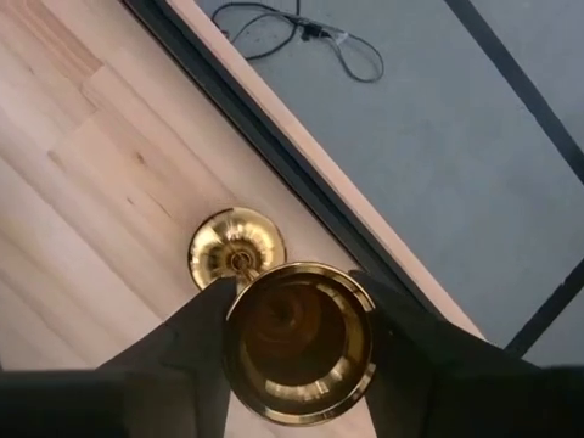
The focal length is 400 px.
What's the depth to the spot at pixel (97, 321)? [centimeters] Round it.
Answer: It's about 26 centimeters away.
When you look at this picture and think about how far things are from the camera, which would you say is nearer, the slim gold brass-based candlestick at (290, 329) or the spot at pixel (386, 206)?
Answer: The slim gold brass-based candlestick at (290, 329), it seems.
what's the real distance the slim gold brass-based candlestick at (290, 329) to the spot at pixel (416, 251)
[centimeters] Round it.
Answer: Looks like 124 centimeters.
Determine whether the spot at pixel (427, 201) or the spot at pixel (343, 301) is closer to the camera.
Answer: The spot at pixel (343, 301).
